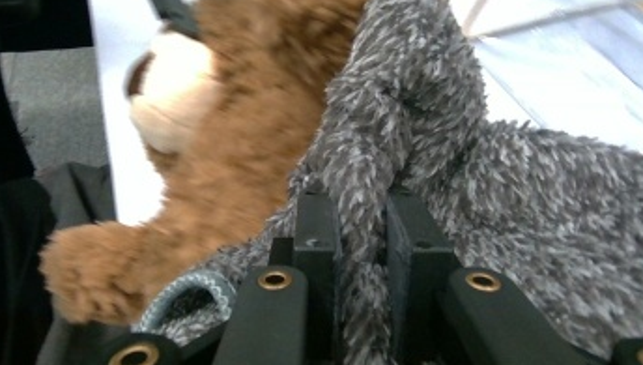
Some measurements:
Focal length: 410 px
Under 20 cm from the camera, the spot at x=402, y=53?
Yes.
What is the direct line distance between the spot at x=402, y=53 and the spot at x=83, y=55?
roughly 1729 mm
